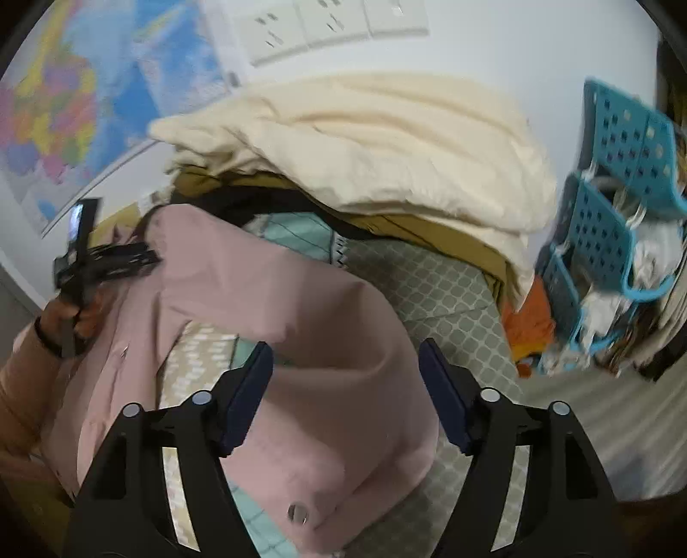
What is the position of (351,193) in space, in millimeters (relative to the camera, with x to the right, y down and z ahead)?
(9, -64, 187)

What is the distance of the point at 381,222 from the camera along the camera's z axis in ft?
0.743

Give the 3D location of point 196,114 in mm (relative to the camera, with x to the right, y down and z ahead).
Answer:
(-178, -206, 248)

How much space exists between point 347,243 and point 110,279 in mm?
301

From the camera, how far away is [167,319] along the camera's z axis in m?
0.240

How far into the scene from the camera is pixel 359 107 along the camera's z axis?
189 mm

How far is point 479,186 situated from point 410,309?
0.116m

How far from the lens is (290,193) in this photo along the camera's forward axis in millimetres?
292

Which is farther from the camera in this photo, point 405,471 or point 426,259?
point 426,259

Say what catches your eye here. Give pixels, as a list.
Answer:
- blue basket (609, 214)

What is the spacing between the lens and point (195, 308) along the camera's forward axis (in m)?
0.237

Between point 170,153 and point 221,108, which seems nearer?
point 221,108

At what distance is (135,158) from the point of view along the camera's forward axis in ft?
1.180

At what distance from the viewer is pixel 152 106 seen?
0.949ft

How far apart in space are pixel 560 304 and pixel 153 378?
872mm

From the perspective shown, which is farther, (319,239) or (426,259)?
(319,239)

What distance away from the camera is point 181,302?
24.2cm

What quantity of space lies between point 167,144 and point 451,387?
51.9 centimetres
